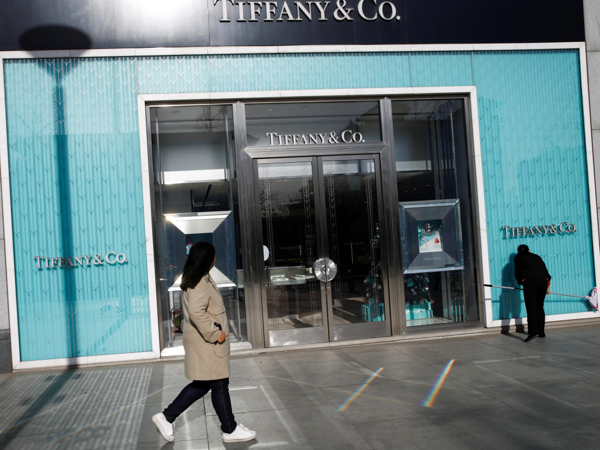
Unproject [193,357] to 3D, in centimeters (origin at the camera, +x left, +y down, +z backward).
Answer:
(89, 112, -469)

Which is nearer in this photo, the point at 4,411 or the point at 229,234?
the point at 4,411

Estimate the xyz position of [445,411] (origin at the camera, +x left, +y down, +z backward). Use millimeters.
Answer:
(-1400, 1793, -5344)

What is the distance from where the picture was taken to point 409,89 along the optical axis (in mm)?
8993

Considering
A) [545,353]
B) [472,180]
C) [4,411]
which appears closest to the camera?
[4,411]

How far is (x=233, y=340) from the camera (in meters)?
8.52

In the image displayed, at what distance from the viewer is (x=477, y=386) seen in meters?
6.15

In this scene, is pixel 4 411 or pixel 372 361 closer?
pixel 4 411

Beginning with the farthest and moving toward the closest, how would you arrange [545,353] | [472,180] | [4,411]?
1. [472,180]
2. [545,353]
3. [4,411]

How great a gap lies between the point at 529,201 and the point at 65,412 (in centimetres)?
754

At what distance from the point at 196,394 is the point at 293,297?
3.94 meters

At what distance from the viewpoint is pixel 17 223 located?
8006mm

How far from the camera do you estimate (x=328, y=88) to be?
8.80 m

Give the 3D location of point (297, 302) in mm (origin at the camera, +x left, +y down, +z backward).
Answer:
(41, 1208, -8664)

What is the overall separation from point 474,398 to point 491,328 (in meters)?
3.66

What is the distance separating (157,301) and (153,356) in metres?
0.81

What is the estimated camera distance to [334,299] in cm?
877

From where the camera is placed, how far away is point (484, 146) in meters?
9.17

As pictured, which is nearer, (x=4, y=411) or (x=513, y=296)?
(x=4, y=411)

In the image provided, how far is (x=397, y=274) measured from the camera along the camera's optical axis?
8.95 meters

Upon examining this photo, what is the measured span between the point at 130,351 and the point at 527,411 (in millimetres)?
5471

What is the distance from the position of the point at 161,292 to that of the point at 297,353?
2251 millimetres

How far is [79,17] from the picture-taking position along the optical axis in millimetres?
8202
